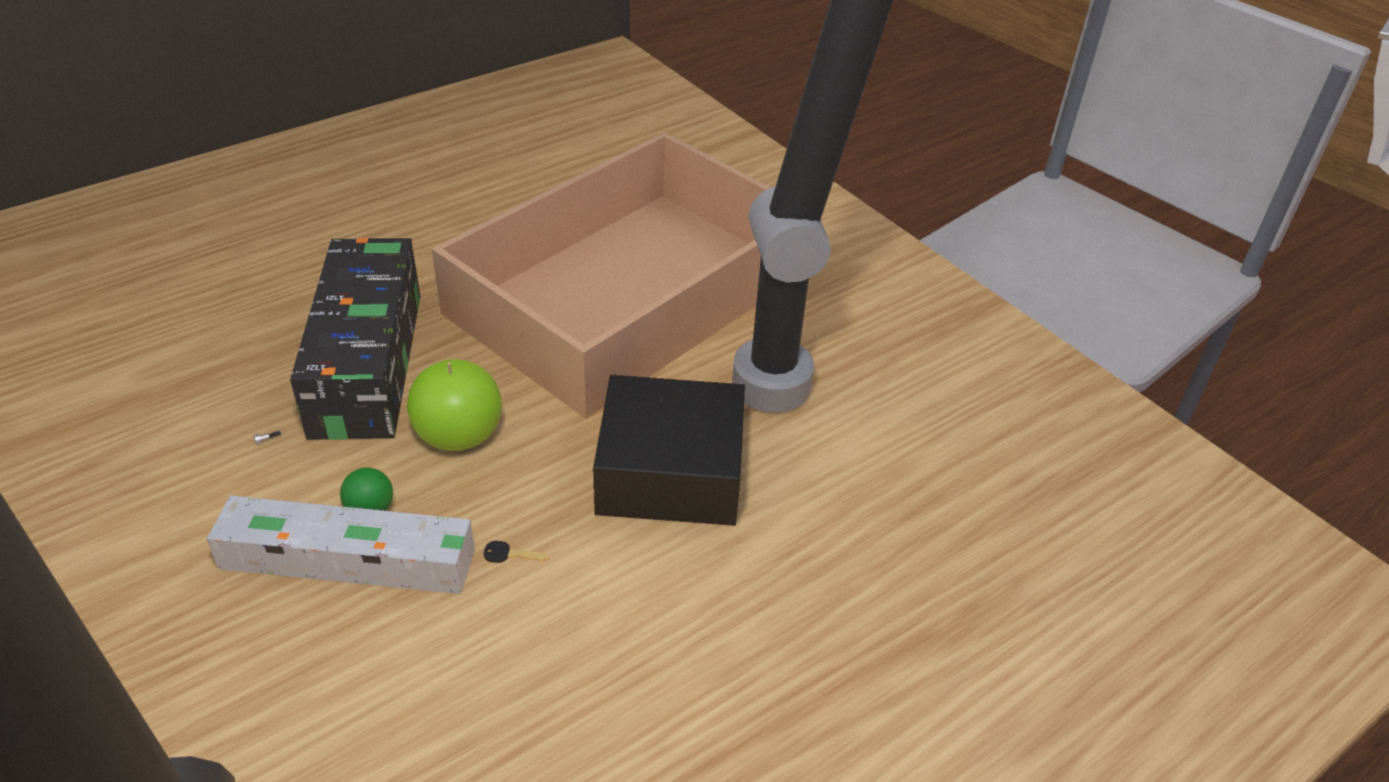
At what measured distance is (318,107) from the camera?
1308mm

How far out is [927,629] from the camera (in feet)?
2.70

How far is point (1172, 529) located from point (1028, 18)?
2.82 m

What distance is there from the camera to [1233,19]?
1683 mm

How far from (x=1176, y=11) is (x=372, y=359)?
1.41m

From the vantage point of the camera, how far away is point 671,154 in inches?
46.55

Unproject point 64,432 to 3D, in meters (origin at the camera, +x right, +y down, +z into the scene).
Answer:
(-0.520, 0.034, 0.936)

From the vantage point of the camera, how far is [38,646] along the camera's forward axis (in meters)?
0.39

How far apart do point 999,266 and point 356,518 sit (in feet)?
4.19

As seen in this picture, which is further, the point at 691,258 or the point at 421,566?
the point at 691,258

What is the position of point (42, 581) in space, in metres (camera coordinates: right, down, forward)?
(-0.224, 0.065, 0.388)

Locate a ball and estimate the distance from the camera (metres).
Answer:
[366, 489], 0.855 metres

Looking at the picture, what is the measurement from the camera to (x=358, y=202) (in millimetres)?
1198

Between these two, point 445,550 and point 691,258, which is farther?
point 691,258

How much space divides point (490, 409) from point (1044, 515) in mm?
453

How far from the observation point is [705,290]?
1.01 metres

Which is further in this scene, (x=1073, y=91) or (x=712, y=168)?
(x=1073, y=91)

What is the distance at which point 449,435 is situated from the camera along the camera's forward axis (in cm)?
89.8
